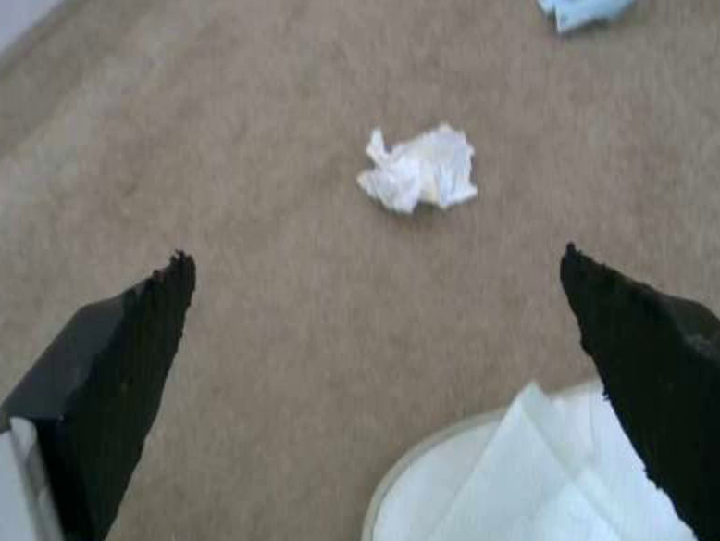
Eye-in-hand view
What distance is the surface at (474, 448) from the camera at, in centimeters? 28.8 centimeters
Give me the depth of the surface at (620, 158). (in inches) 16.5 inches
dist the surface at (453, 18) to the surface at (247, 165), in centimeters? 29.5 centimeters
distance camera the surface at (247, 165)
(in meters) 0.473 meters
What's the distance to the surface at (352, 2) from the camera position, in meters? 0.614 meters
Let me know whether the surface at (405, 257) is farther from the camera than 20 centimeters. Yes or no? yes
